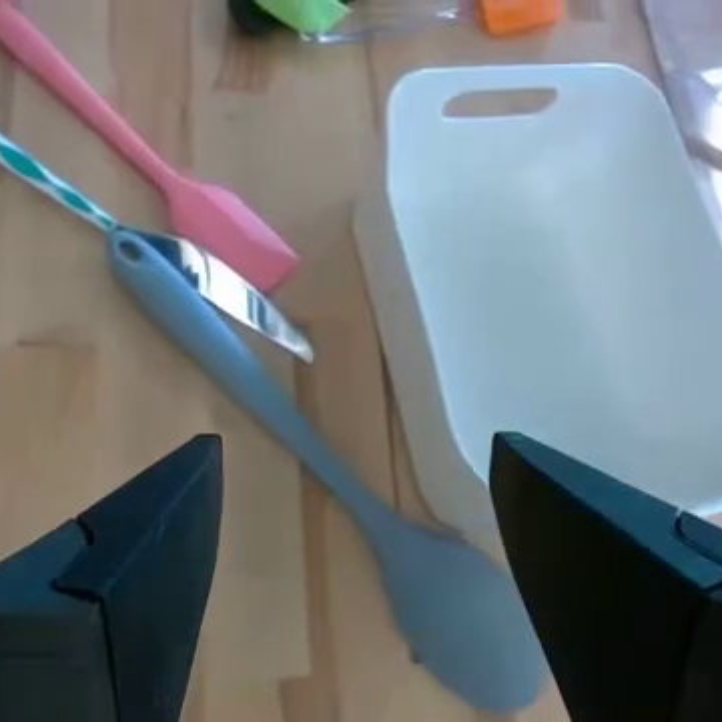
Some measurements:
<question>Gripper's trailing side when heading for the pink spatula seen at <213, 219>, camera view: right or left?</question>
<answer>right</answer>
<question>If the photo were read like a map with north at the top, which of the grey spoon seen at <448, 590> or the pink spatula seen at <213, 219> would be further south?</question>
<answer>the grey spoon</answer>
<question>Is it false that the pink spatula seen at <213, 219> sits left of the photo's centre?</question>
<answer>no</answer>
